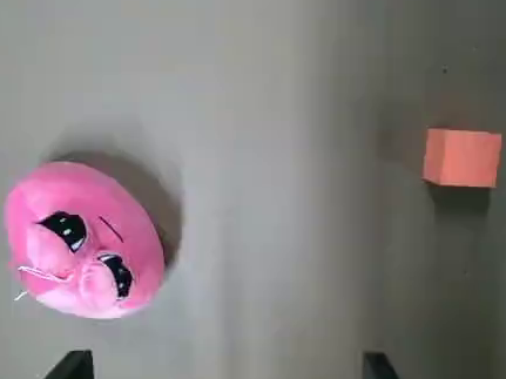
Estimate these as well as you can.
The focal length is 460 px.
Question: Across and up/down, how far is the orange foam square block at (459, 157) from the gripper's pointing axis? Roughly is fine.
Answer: The sideways and vertical offset from the gripper's axis to the orange foam square block at (459, 157) is 23cm to the right and 7cm up.

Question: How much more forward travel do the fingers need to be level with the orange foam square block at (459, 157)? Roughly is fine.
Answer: Approx. 37cm.

